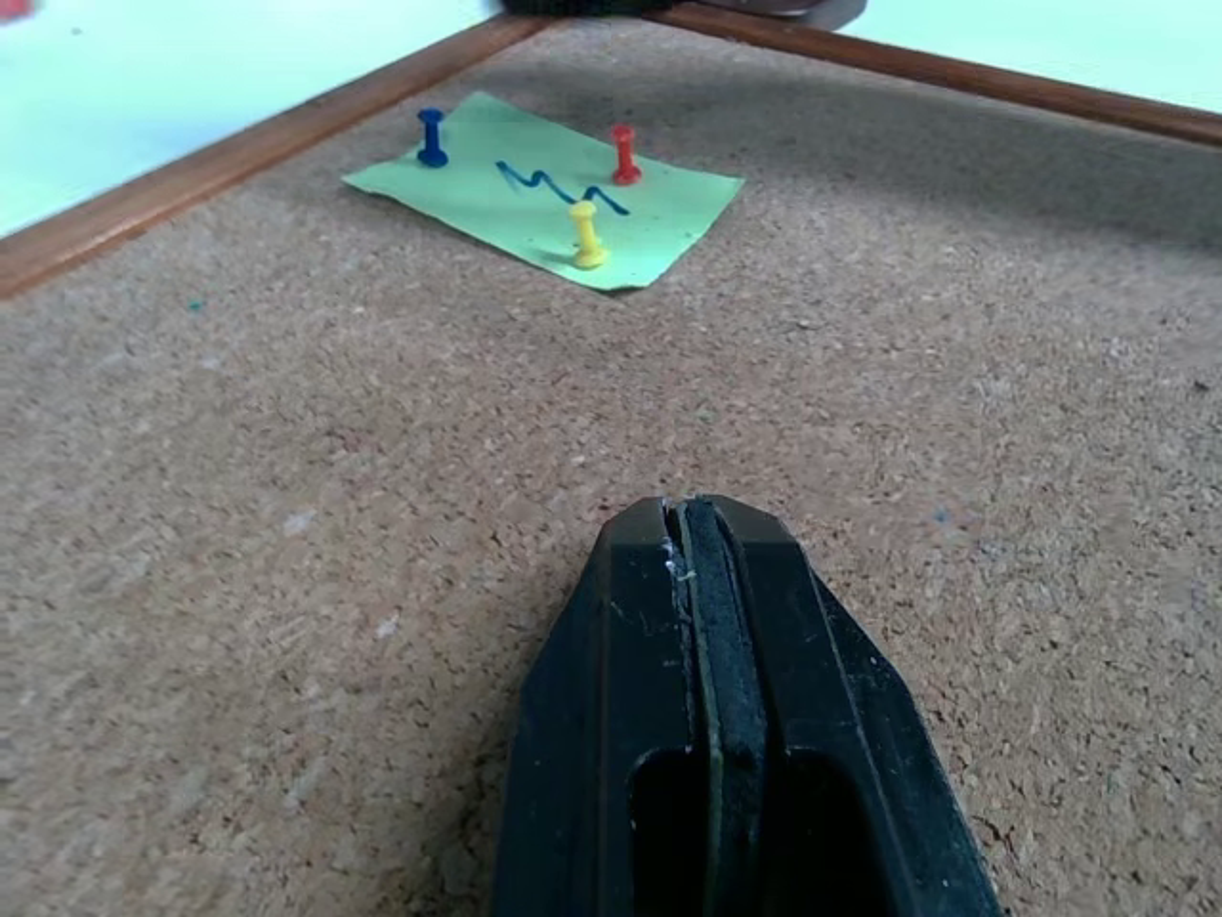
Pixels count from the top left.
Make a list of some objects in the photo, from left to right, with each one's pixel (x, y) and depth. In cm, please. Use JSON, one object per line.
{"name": "cork board", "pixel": [304, 478], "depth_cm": 11.8}
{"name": "blue push pin", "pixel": [432, 153], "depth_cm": 18.8}
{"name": "yellow push pin", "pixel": [590, 255], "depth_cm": 15.8}
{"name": "red push pin", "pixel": [629, 172], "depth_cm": 18.4}
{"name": "green paper note", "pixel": [671, 209], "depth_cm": 17.7}

